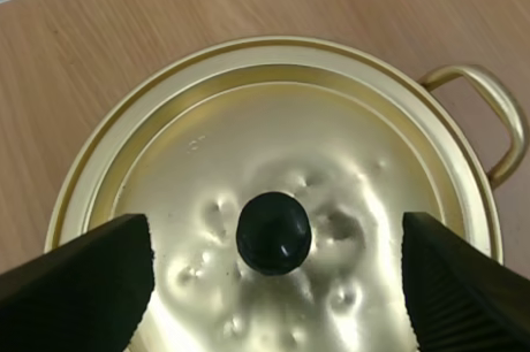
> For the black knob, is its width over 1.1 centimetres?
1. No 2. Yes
2. Yes
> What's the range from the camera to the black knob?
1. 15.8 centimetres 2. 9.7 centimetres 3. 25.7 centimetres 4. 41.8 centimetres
1. 15.8 centimetres
